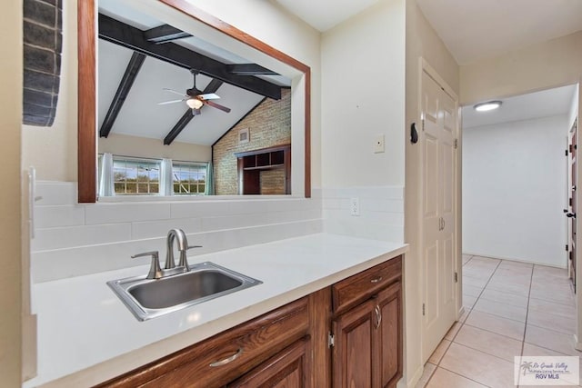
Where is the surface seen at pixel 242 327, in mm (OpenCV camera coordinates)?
(-137, 376, 758)

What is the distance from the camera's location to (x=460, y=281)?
2.50m

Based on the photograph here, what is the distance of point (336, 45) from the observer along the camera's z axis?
6.17ft

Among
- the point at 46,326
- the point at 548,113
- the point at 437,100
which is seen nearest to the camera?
the point at 46,326

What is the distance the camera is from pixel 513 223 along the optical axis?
4320mm

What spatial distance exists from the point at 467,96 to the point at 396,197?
5.33 feet

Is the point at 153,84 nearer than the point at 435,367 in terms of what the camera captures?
No

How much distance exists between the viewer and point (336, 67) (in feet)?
6.19

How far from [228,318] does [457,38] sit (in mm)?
2471

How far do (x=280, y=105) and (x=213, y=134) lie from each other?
7.13 feet

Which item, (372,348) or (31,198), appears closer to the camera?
(31,198)

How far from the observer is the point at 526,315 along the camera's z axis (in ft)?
8.16

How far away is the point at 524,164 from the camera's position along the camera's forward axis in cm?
422

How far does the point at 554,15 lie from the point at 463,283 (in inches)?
112

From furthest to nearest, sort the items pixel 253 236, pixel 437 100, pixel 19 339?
pixel 437 100 → pixel 253 236 → pixel 19 339

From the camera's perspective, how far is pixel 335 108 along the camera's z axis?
1.89 metres

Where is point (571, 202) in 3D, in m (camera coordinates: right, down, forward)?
(3.43, 0.10, 3.29)

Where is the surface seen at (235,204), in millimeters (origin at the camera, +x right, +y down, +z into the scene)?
(-307, 61, 1503)

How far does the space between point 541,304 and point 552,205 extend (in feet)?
6.90

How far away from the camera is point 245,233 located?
1.53m

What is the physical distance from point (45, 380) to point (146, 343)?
16 cm

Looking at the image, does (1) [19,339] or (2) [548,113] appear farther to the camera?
(2) [548,113]

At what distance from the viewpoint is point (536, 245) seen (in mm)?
4109
